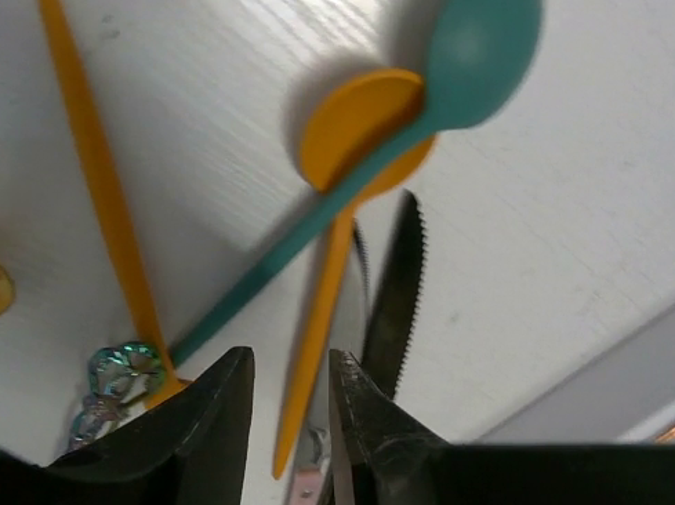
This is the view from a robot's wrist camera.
| TCP lateral offset to the teal spoon | 5.1 cm right |
| the black knife depth value | 21.0 cm |
| the teal spoon along-axis offset from fingertips | 6.0 cm |
